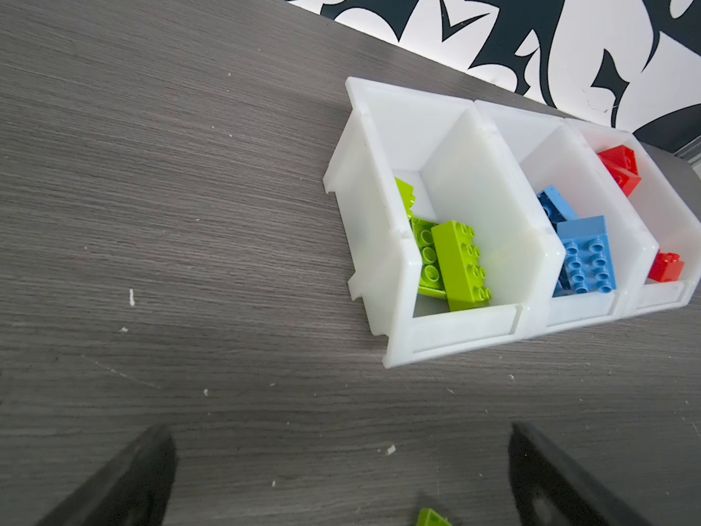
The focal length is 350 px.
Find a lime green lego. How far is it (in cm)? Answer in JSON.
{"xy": [464, 276], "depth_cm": 25.6}
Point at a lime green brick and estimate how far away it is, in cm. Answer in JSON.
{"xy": [430, 284], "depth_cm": 27.0}
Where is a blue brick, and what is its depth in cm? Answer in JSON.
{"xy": [560, 213], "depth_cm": 30.1}
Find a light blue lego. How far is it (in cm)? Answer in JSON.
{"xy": [588, 265], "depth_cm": 27.7}
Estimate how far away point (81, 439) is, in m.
0.17
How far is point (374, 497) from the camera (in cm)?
19.8
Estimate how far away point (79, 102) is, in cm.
25.3
